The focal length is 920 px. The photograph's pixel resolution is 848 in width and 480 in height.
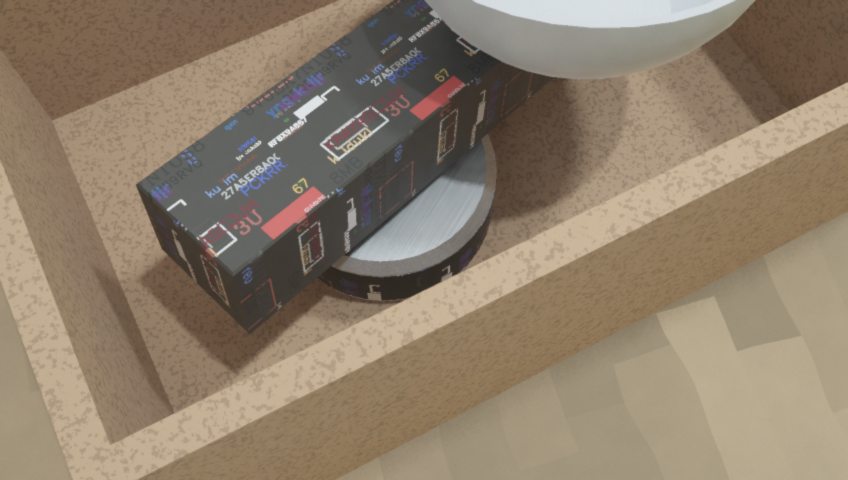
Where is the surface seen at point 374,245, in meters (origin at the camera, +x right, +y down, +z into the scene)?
(-0.018, 0.002, 0.329)

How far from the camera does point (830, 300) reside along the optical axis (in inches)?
14.18

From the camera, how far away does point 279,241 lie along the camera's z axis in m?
0.27

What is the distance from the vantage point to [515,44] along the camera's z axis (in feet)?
0.85

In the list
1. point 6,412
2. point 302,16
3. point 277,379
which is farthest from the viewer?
point 302,16

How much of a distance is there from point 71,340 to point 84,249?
92 millimetres

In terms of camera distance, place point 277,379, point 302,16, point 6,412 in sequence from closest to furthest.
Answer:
point 277,379, point 6,412, point 302,16

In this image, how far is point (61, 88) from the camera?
37.6cm

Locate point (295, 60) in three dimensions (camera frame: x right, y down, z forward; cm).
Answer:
(-5.6, -7.8, 40.1)

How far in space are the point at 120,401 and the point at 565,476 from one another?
0.16 m

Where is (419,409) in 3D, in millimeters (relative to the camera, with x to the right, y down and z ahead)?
(-1, 55, 301)

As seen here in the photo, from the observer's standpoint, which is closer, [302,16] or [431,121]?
[431,121]

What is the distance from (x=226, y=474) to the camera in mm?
252

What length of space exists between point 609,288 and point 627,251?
0.100 feet

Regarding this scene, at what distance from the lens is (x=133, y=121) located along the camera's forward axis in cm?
38.9

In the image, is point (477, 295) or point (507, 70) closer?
point (477, 295)

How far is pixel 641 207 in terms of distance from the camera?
244 mm

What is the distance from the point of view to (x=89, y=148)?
1.260 ft

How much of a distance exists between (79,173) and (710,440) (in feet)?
0.89

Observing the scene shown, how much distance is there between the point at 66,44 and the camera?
356 mm

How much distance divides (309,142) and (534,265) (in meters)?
0.09

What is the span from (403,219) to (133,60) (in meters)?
0.14
